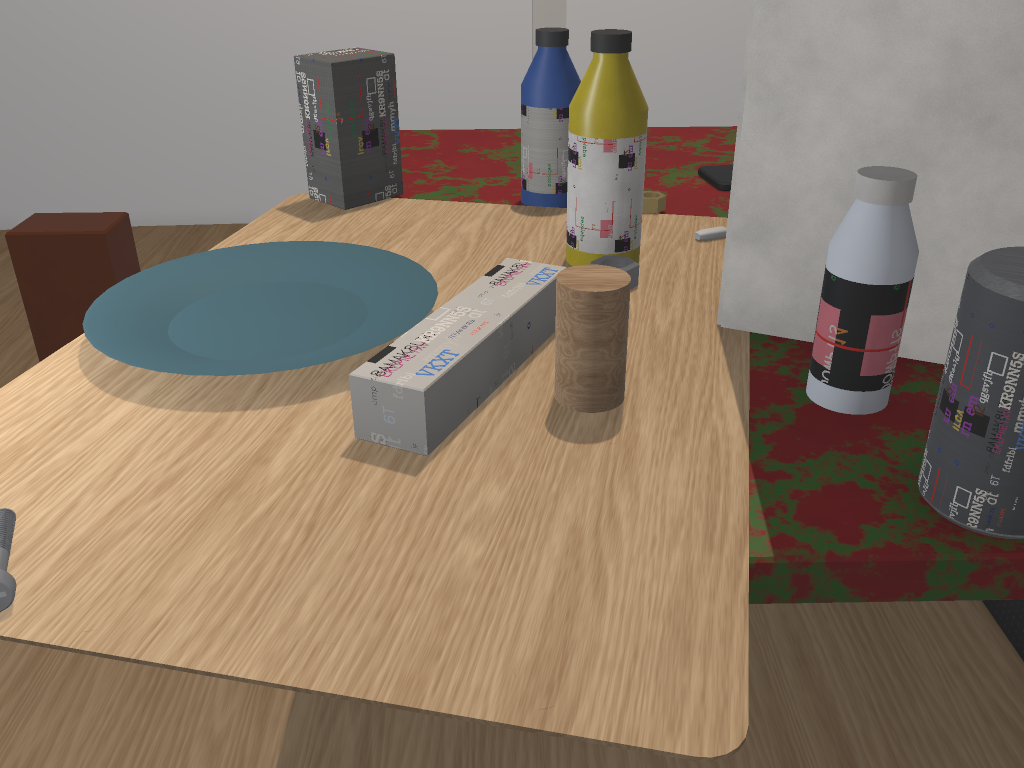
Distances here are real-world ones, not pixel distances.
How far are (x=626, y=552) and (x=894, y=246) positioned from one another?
0.222 meters

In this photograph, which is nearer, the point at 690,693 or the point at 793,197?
the point at 690,693

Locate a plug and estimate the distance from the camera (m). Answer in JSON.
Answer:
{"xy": [711, 233], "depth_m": 0.792}

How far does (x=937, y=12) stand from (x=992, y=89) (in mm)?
52

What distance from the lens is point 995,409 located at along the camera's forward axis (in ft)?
1.326

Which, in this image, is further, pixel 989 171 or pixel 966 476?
pixel 989 171

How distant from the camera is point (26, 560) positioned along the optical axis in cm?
41.9

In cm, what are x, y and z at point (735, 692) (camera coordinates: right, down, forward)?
(8.3, 11.5, 34.6)

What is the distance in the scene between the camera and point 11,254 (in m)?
1.732

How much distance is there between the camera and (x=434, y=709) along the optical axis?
1.117 feet

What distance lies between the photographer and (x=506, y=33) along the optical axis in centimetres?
284.7

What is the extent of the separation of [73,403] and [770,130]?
17.72 inches

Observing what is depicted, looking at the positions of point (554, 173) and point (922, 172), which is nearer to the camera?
point (922, 172)

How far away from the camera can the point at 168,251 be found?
2.837m

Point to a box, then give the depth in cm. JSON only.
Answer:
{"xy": [350, 126], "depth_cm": 85.3}

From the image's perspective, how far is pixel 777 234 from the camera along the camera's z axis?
59.3 cm

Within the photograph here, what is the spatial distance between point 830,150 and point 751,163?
4.8 cm

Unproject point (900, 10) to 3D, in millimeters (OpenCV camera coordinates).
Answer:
(214, -206, 511)

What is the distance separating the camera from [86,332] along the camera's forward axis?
591mm
